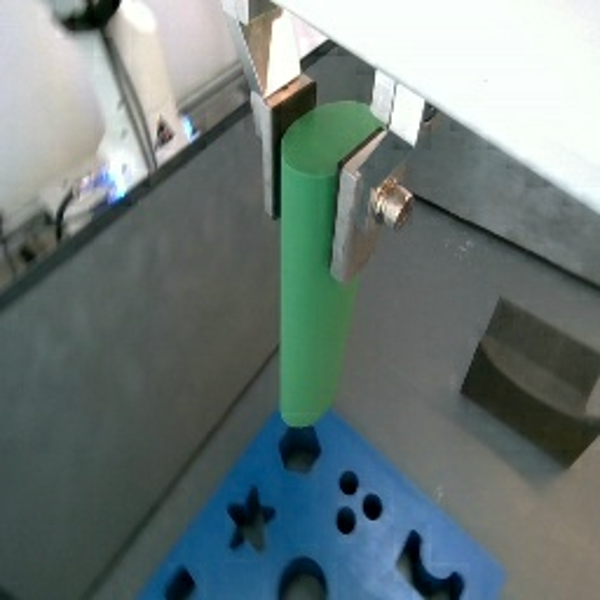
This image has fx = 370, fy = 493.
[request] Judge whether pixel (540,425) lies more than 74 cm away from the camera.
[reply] No
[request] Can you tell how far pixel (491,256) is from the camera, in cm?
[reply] The camera is 55.3 cm from pixel (491,256).
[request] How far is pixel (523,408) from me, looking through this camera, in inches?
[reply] Its depth is about 15.3 in.
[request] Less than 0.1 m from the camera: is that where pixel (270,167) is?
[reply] No
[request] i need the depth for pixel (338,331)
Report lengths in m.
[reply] 0.183 m, roughly.
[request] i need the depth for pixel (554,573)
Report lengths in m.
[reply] 0.341 m or so.
